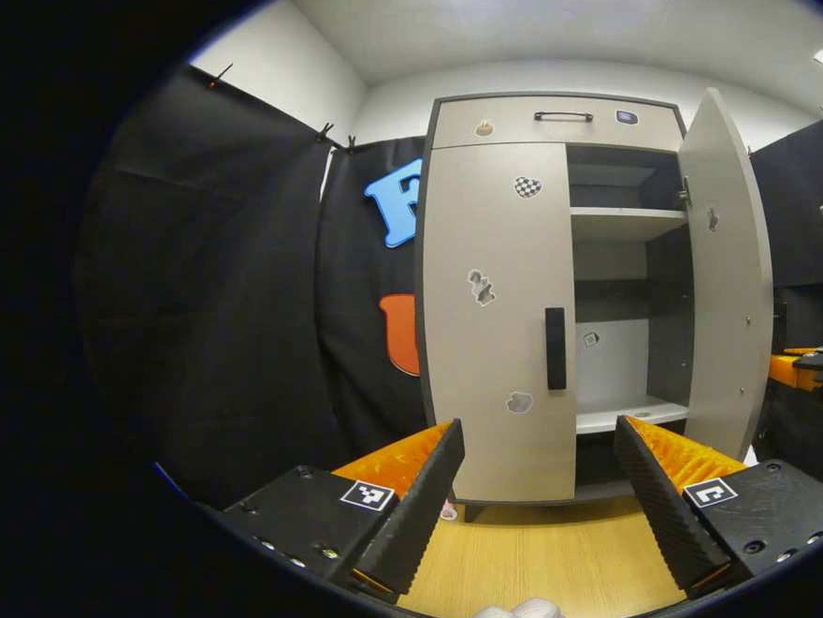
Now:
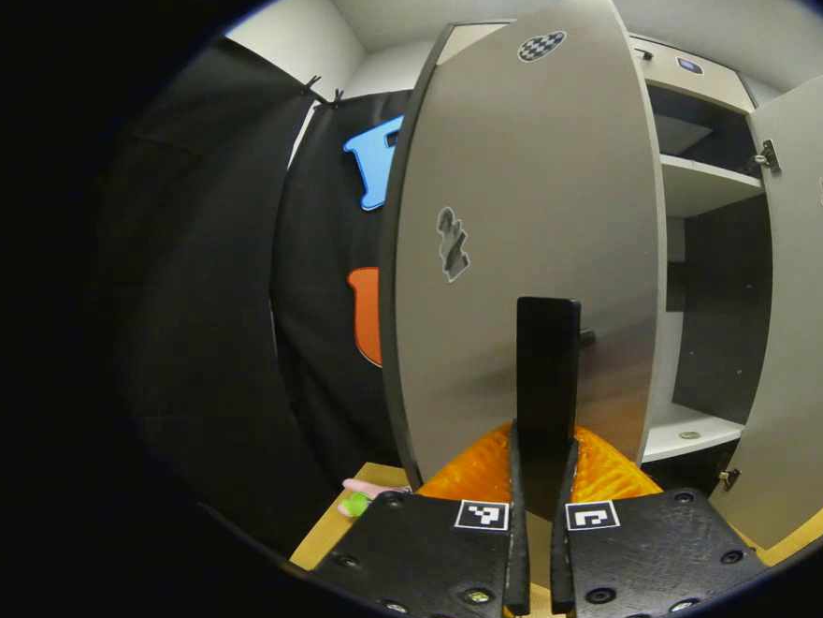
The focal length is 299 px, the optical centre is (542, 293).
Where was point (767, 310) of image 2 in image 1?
[690, 309]
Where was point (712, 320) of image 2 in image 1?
[662, 318]
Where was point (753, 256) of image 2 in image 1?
[681, 272]
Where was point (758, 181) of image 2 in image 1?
[681, 212]
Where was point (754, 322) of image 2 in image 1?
[684, 318]
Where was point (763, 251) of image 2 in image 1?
[686, 269]
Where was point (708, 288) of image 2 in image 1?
[659, 296]
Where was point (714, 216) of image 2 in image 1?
[659, 243]
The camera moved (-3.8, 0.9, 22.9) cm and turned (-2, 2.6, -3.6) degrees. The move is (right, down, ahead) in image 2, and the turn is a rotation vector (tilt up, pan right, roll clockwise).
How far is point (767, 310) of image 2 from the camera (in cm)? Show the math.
In image 1: (690, 309)
Lens distortion: too large to triangulate
Depth by eye ≈ 31.8 cm
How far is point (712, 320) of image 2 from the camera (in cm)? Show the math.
In image 1: (662, 318)
Lens distortion: too large to triangulate
Depth by eye ≈ 45.0 cm
